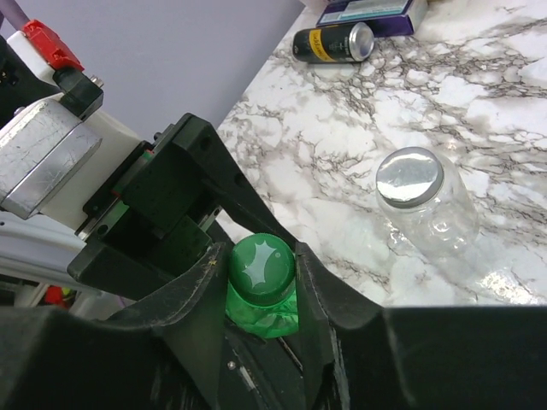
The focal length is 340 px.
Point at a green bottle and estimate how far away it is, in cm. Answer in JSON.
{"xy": [261, 299], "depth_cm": 14.0}
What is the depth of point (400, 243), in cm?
39.1
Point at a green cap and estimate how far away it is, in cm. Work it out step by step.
Position in the image: (262, 260)
Edge pixels: (256, 304), (267, 234)
Size in the image = √((267 - 256)² + (304 - 234)²) = 71 px
True size ≈ 3.0 cm
Distance from the camera = focal length · true size / size in the image = 340 · 3.0 / 71 = 14.4 cm
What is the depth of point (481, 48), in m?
0.42
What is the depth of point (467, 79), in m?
0.42
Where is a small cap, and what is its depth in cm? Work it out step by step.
Position in the image: (411, 174)
Edge pixels: (381, 196), (437, 158)
Size in the image = √((437 - 381)² + (196 - 158)²) = 68 px
True size ≈ 5.3 cm
Distance from the camera = focal length · true size / size in the image = 340 · 5.3 / 68 = 26.5 cm
